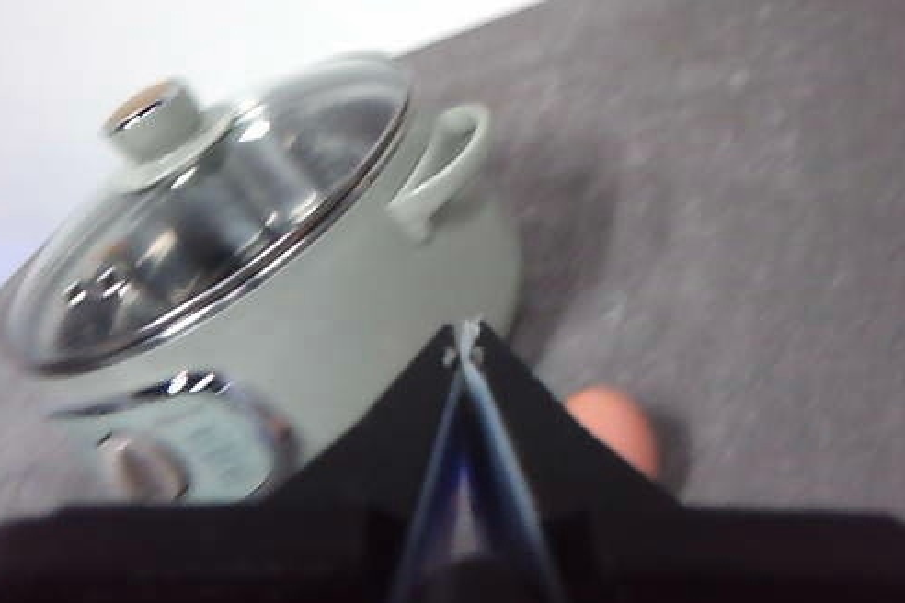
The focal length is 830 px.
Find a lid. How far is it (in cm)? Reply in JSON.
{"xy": [223, 186], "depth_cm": 42.0}
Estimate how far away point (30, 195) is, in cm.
122.8
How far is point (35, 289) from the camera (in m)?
0.45
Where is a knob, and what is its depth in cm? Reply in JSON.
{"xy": [142, 467], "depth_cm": 34.2}
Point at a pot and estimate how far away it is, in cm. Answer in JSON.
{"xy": [286, 234], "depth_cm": 32.9}
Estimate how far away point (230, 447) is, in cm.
33.8
